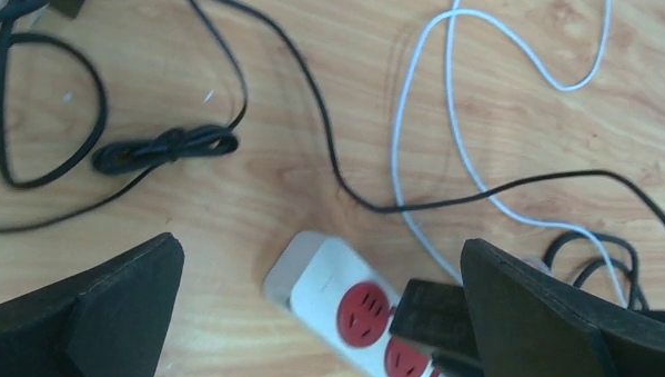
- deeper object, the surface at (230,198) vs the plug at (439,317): the surface at (230,198)
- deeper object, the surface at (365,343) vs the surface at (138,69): the surface at (365,343)
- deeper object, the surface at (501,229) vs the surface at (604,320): the surface at (501,229)
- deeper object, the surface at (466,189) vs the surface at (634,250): the surface at (634,250)
